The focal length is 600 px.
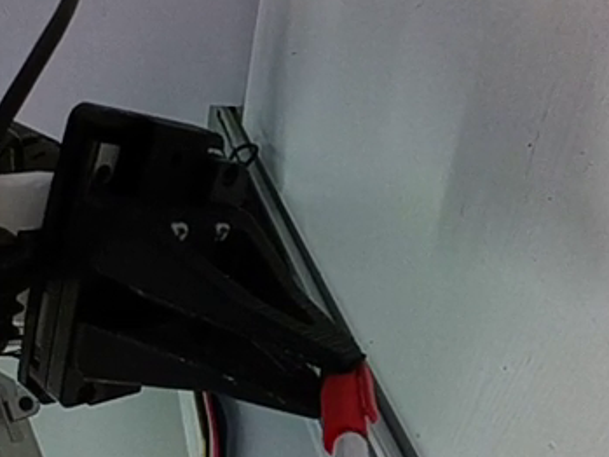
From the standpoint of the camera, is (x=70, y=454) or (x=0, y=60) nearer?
(x=0, y=60)

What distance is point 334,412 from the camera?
145mm

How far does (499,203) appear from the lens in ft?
0.795

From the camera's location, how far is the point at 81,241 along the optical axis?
0.170m

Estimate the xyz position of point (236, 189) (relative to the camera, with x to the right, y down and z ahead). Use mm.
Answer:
(-24, -14, 213)

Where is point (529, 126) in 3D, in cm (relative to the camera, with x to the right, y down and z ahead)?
(8.7, -4.1, 22.2)

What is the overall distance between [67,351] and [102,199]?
48 mm

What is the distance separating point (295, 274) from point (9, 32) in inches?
16.36

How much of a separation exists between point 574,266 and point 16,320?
0.598 ft

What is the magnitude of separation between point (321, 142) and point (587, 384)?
11.52 inches

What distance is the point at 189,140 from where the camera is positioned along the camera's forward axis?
199 mm

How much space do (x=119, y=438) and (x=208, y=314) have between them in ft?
4.720

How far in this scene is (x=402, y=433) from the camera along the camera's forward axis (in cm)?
32.6

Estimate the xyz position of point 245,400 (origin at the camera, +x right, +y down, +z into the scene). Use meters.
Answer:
(-0.017, 0.049, 0.166)

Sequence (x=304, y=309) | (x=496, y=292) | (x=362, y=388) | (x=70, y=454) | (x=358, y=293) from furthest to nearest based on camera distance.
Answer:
(x=70, y=454)
(x=358, y=293)
(x=496, y=292)
(x=304, y=309)
(x=362, y=388)

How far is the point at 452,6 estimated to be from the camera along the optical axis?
272mm

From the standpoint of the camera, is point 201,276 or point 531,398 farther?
point 531,398

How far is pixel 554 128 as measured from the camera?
20.9 centimetres

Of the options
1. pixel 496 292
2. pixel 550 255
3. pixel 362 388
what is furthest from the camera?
pixel 496 292

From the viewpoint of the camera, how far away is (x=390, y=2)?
333 millimetres

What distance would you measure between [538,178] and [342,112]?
206 millimetres

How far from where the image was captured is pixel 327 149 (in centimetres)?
43.5

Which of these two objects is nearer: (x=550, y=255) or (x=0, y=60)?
(x=550, y=255)
